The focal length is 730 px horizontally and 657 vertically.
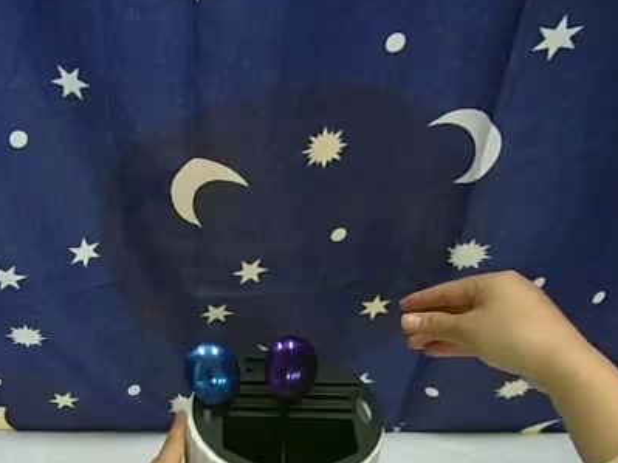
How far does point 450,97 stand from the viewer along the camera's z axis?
0.586 metres

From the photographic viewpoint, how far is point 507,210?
0.610 m

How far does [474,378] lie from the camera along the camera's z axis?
29.28 inches

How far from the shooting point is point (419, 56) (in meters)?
0.563

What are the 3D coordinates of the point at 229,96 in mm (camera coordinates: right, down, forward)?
(-57, -105, 530)

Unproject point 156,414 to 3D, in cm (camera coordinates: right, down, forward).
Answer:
(-15.5, 20.9, 72.1)

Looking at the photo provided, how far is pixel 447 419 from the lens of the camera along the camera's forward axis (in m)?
0.788

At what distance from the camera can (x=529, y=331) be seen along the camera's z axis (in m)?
0.442

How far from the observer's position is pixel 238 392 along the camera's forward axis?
53.3 cm

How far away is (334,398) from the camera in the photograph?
1.828 ft

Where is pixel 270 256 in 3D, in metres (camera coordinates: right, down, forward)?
(-0.032, 0.023, 0.622)

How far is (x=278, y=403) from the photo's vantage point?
21.10 inches

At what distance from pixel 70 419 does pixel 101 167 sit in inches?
13.00
